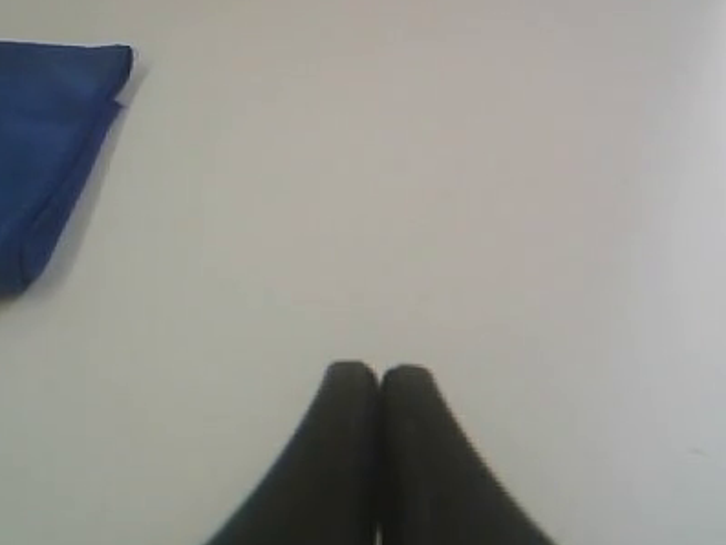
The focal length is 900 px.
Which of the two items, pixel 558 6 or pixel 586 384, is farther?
pixel 558 6

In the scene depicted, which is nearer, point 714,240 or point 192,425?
point 192,425

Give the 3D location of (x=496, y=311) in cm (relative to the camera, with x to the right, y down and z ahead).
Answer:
(5.3, 1.5, 35.8)

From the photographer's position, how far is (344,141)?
0.445 metres

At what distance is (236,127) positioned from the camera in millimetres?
453

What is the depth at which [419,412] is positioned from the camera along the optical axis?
0.342 feet

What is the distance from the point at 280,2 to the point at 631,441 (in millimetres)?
368

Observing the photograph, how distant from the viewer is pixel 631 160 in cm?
43.8

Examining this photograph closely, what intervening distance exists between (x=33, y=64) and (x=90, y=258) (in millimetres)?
156

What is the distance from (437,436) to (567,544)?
0.669 feet

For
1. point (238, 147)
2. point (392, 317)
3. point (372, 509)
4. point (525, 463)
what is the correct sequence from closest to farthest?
point (372, 509), point (525, 463), point (392, 317), point (238, 147)

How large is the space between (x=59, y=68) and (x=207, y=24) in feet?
0.338

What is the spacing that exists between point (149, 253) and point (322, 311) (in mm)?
82

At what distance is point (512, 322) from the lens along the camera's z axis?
1.160ft

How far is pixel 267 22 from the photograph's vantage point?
0.542 meters

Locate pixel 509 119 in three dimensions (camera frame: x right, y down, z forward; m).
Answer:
(0.076, -0.080, 0.464)

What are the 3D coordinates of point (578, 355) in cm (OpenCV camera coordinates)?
(8.1, 3.1, 34.1)

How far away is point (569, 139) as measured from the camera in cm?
45.1

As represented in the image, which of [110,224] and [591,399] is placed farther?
[110,224]

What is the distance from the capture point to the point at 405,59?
51.1 centimetres

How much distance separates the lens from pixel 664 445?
312 mm

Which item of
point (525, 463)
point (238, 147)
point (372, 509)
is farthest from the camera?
point (238, 147)

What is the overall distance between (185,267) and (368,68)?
7.39 inches
